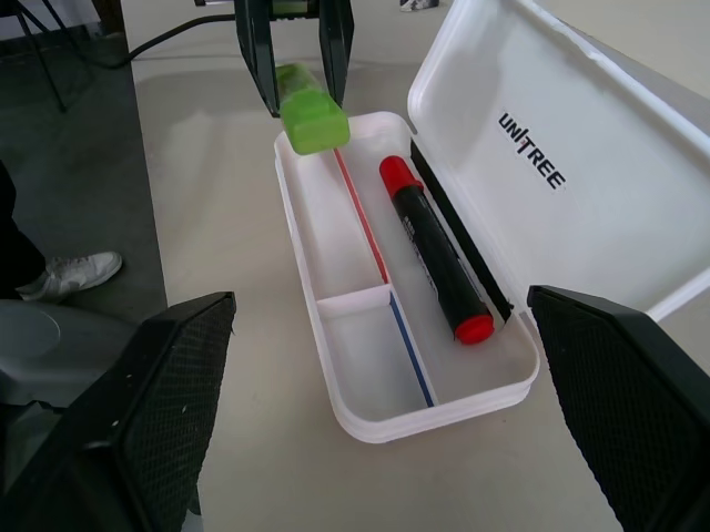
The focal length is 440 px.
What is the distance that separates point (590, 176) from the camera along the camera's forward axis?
0.559 feet

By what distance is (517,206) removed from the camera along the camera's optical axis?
0.680ft

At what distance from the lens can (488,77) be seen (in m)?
0.223

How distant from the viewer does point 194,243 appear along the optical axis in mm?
258

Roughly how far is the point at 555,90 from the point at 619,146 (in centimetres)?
4.2

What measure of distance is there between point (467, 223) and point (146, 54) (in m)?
0.345

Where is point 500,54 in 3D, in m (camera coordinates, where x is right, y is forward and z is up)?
(0.075, 0.215, 0.104)

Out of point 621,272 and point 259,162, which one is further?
point 259,162

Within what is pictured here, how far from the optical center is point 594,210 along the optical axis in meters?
0.169

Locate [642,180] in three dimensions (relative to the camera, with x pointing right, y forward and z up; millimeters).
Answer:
(103, 151, 30)

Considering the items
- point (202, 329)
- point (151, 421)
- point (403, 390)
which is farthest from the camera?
point (403, 390)

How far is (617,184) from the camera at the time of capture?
160mm

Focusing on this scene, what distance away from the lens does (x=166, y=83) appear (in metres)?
0.370

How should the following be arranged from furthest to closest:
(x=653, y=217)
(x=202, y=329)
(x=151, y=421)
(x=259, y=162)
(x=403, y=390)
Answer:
(x=259, y=162)
(x=403, y=390)
(x=653, y=217)
(x=202, y=329)
(x=151, y=421)

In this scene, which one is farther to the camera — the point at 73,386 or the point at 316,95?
the point at 73,386

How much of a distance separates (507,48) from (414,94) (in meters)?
0.073

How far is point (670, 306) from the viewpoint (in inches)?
5.53

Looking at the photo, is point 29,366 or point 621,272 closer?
point 621,272

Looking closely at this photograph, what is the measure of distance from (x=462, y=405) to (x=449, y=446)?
0.023m

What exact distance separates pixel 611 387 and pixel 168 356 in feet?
0.233

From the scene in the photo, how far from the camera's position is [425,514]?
167 millimetres

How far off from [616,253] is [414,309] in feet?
0.299

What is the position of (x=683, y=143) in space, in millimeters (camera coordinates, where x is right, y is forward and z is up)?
(107, 138, 39)
